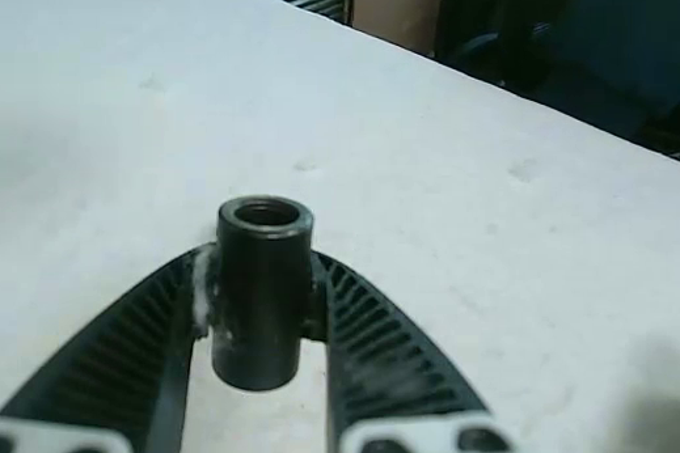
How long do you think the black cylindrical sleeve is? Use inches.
1.7 in

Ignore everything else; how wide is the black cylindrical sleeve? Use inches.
0.8 in

